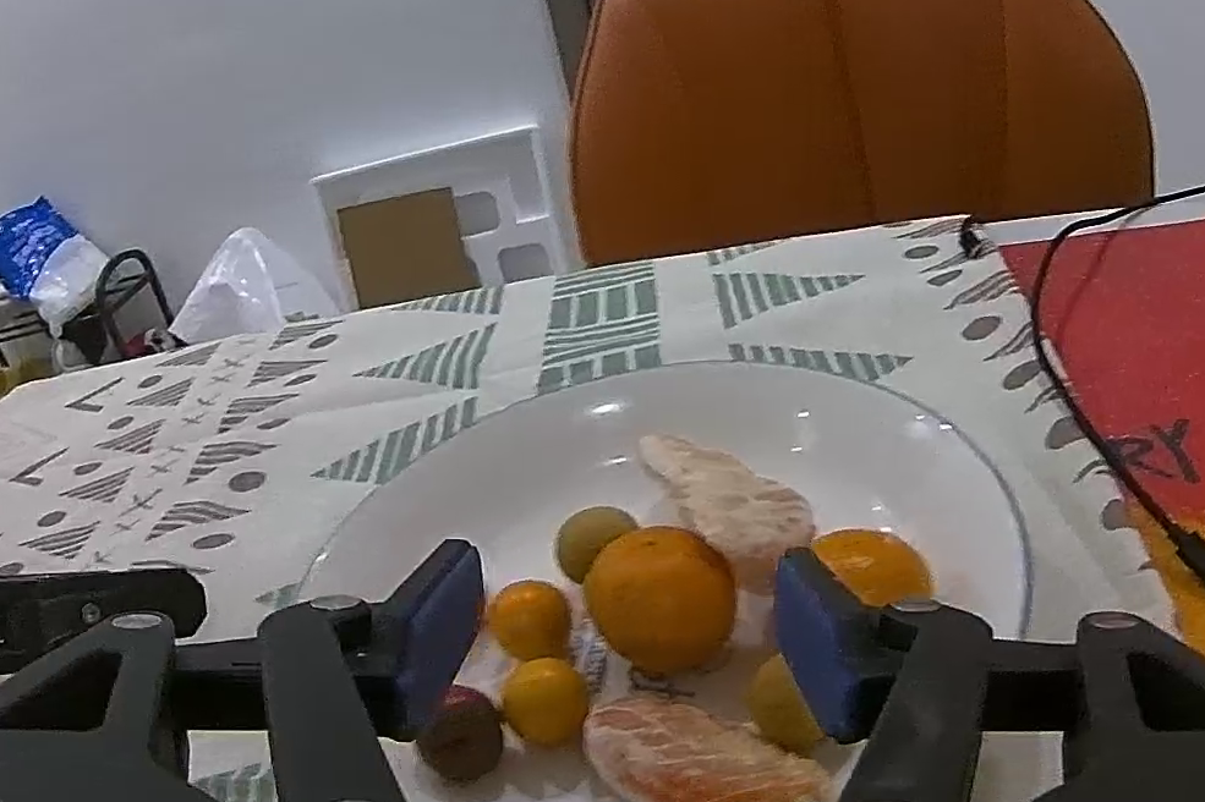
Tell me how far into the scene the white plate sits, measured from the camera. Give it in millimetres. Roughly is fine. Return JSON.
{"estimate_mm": 276}
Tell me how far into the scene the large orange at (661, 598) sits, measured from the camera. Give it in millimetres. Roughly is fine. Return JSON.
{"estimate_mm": 234}
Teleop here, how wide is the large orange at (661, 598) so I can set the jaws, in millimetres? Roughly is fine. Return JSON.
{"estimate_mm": 43}
